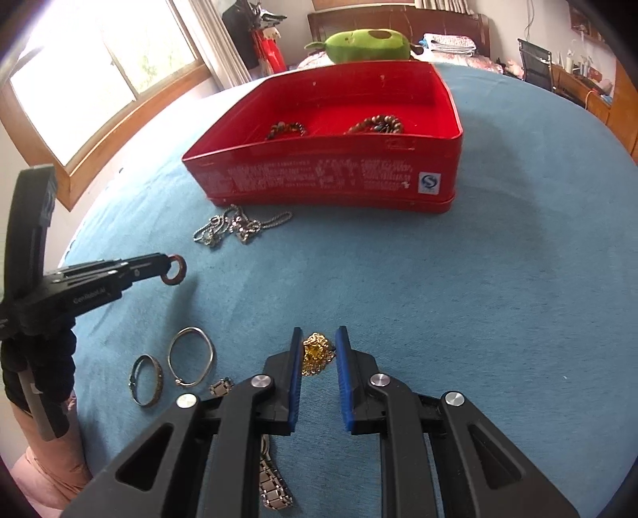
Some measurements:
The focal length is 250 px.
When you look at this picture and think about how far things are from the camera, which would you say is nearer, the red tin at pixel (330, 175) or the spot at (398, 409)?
spot at (398, 409)
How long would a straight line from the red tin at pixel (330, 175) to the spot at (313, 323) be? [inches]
4.3
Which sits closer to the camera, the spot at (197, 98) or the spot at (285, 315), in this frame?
spot at (285, 315)
